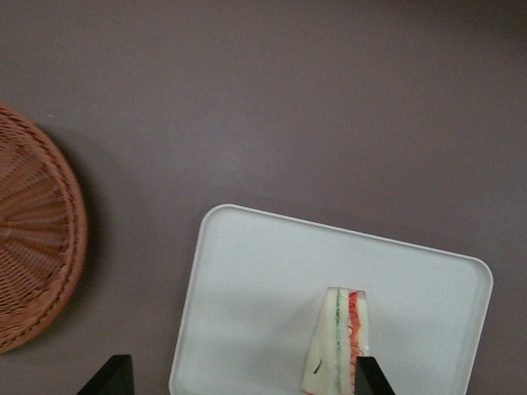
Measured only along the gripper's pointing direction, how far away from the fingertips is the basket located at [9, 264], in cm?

Approx. 29.0 centimeters

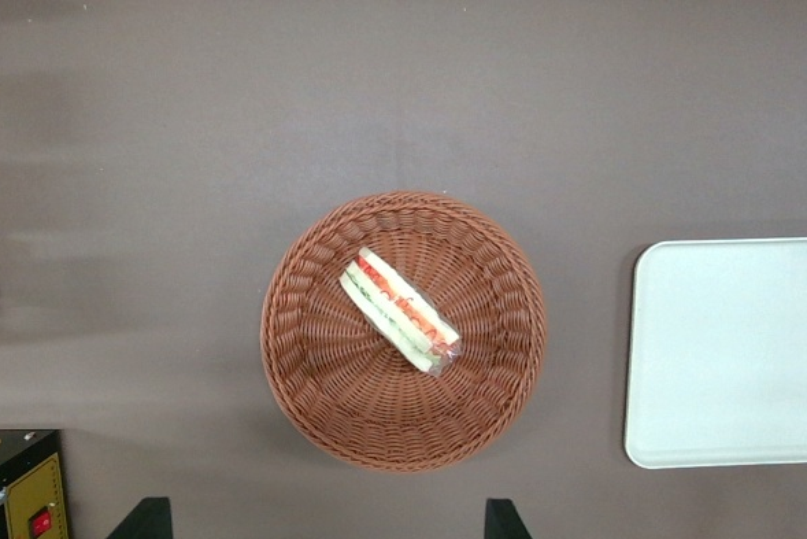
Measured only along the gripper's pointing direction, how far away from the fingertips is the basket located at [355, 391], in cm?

Approx. 42.6 centimeters

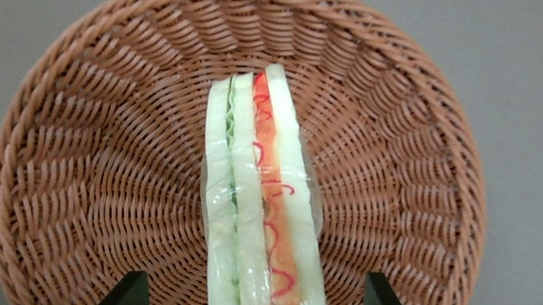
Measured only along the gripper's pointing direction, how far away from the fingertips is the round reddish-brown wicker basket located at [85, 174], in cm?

Approx. 9.4 centimeters

